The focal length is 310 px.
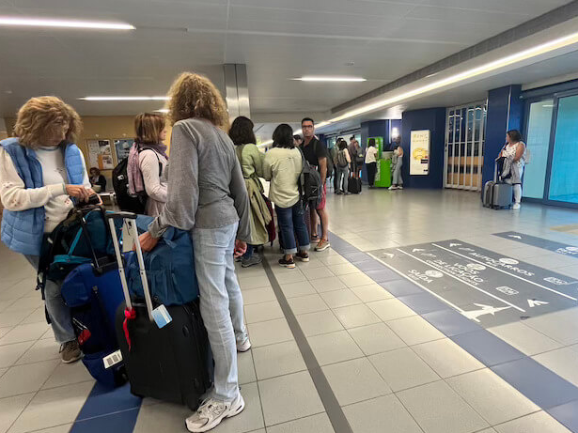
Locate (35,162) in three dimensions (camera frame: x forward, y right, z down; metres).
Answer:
(1.77, -1.44, -0.31)

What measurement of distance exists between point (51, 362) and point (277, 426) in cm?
164

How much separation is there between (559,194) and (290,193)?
7234 mm

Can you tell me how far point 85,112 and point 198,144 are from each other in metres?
10.5

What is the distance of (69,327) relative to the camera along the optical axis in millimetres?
2024

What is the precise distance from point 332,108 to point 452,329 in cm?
1134

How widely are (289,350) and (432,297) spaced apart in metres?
1.44

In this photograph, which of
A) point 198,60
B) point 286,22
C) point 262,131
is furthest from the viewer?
point 262,131

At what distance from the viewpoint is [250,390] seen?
1.75m

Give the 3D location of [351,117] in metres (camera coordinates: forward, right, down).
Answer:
(11.11, 2.24, -3.56)

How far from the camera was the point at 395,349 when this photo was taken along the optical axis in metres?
2.04

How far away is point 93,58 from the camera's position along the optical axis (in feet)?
16.5

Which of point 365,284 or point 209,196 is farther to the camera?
point 365,284

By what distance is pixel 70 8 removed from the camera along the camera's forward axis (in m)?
3.42

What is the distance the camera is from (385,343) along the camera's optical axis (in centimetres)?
211

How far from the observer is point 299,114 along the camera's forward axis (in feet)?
41.8

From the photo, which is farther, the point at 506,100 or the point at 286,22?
the point at 506,100

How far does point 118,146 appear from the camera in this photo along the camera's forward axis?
1030 cm

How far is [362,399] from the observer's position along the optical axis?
1.64 meters

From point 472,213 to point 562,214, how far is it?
159 centimetres

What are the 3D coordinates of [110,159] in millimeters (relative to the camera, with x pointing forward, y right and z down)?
(10327, -5911, -1906)

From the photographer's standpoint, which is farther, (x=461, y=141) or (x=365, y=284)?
(x=461, y=141)

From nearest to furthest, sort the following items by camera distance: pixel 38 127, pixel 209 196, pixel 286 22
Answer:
pixel 209 196, pixel 38 127, pixel 286 22
